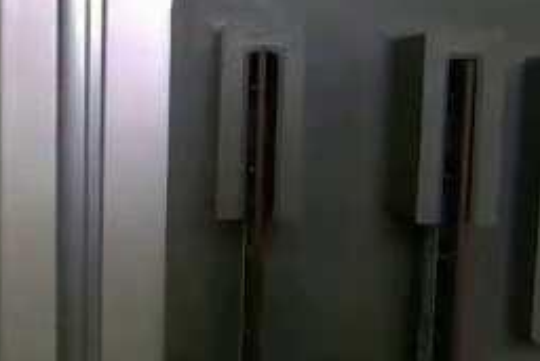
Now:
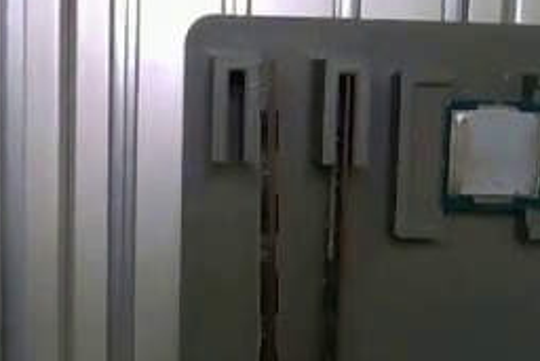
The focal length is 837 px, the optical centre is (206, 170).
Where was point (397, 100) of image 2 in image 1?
[538, 106]
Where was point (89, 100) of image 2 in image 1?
[20, 101]
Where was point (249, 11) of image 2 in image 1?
out of view
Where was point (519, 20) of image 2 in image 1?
out of view
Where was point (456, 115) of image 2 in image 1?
out of view
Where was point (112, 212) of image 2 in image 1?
[59, 284]
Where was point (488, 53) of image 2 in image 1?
out of view
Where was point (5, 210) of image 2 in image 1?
out of view
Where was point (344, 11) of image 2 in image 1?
out of view
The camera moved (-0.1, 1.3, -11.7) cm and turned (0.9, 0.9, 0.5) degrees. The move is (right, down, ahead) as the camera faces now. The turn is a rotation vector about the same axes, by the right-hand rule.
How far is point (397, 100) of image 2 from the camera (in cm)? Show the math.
Match in image 1: (538, 106)
Lens distortion: small
With the camera's turn undone = (538, 106) rotated by (-0.9, -0.9, -0.5) degrees = (522, 117)
Shift in x = 522 - 397 = 125 px
Pixels from centre = 522 - 206 = 316 px
Depth = (focal length * move right - pixels from centre * move ahead) / shift = (837 * (-0.1) - 316 * (-11.7)) / 125 = (-83.7 - (-3697.2)) / 125 = 3613.5 / 125 = 28.9 cm
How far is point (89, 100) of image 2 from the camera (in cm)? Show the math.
Match in image 1: (20, 101)
Lens distortion: small
With the camera's turn undone = (20, 101) rotated by (-0.9, -0.9, -0.5) degrees = (6, 116)
Shift in x = 6 - 89 = -83 px
Pixels from centre = 6 - 206 = -200 px
Depth = (focal length * move right - pixels from centre * move ahead) / shift = (837 * (-0.1) - (-200) * (-11.7)) / (-83) = (-83.7 - 2340) / (-83) = -2423.7 / (-83) = 29.2 cm
